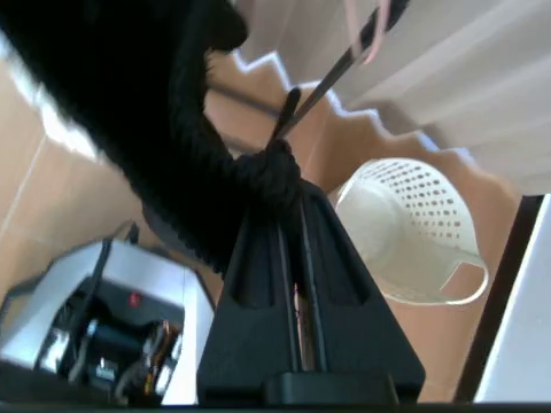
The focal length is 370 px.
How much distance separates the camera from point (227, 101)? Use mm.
I'd estimate 1253 millimeters.
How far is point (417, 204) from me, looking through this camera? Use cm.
Somewhere near 123.9 centimeters.
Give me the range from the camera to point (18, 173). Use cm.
Maybe 113.8 centimeters.
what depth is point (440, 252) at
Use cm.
The camera is 114.1 centimeters from point (440, 252).
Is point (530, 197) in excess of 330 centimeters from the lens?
Nope.
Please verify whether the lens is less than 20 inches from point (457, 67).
Nope.
